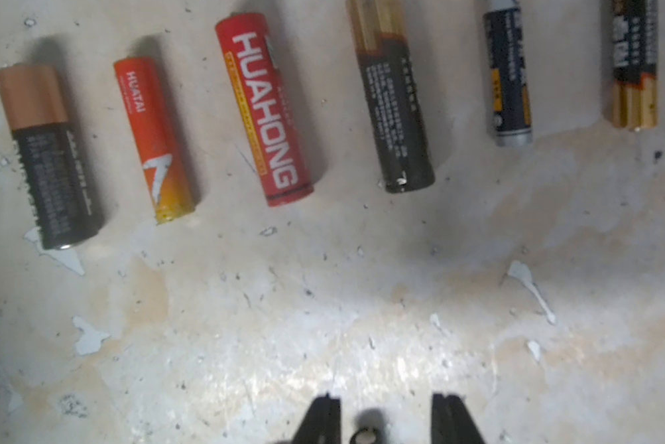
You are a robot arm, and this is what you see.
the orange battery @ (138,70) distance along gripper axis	57mm
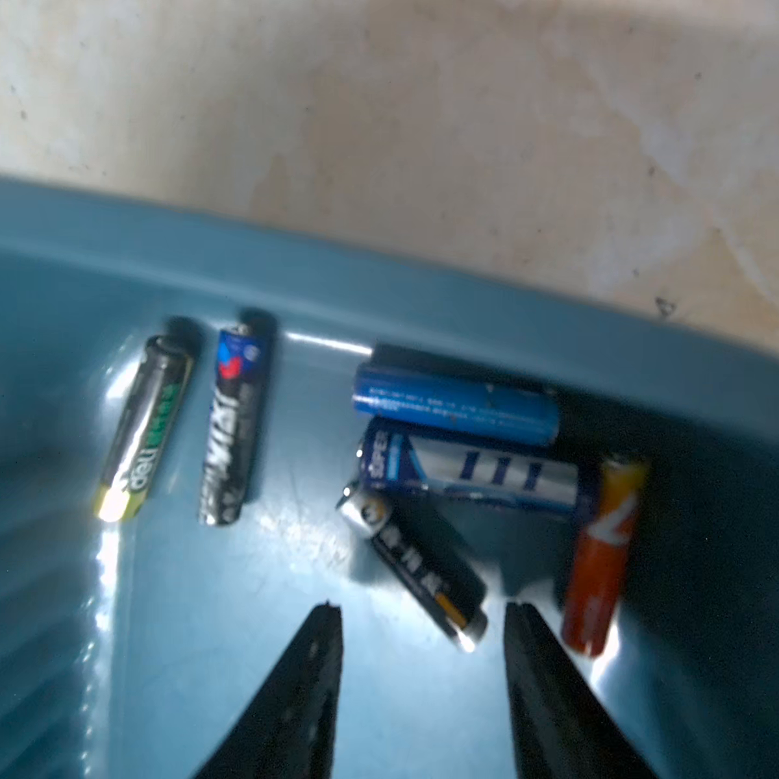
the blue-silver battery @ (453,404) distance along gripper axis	14mm
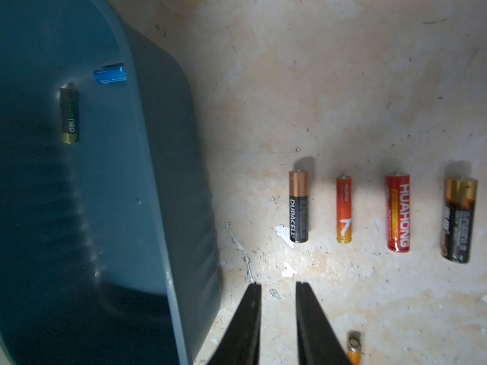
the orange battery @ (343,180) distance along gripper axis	61mm
